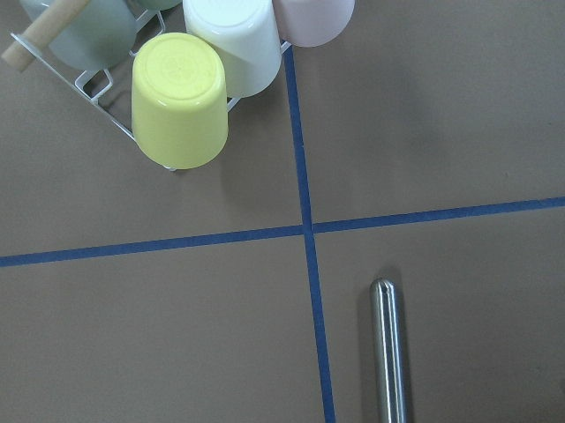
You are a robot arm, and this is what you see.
- The spot at (270,33) and the spot at (510,96): which one is nearer to the camera? Answer in a sentence.
- When the spot at (270,33) and the spot at (510,96) are compared by distance to the camera, the closer is the spot at (270,33).
- More than 17 cm between the camera and the spot at (505,147)? Return a boolean.
- True
- Checking: how far is the spot at (120,249) from my camera right now? Answer in a sentence.
- The distance between the lens and the spot at (120,249) is 40.3 cm.
- distance from camera to the spot at (546,268)? Answer in a sentence.
- The camera is separated from the spot at (546,268) by 40.4 cm.
- Find the depth of the spot at (506,241). Answer in a sentence.
- In this image, the depth of the spot at (506,241) is roughly 40.6 cm.
- Compute the depth of the spot at (440,252) in camera coordinates. Tell me briefly.
- The camera depth at the spot at (440,252) is 40.5 cm.
